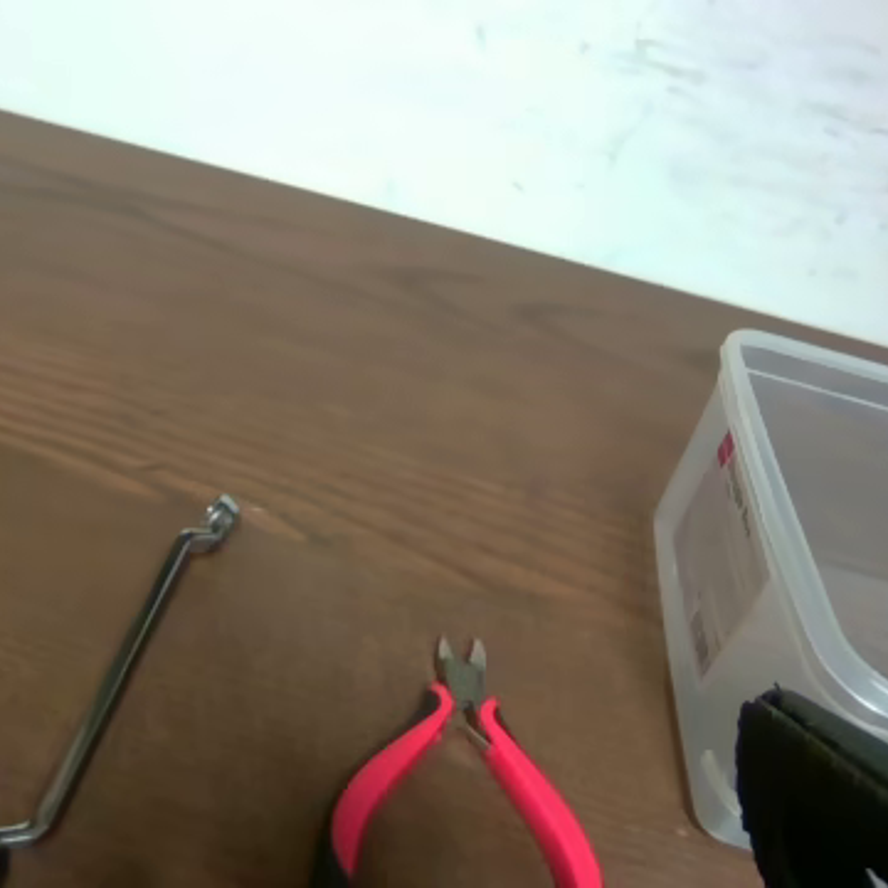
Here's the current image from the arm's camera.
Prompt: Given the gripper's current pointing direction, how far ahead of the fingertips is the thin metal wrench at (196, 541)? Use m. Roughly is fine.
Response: 0.19 metres.

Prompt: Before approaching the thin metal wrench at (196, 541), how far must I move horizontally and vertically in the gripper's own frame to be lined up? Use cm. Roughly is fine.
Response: Left 6 centimetres, then down 10 centimetres.

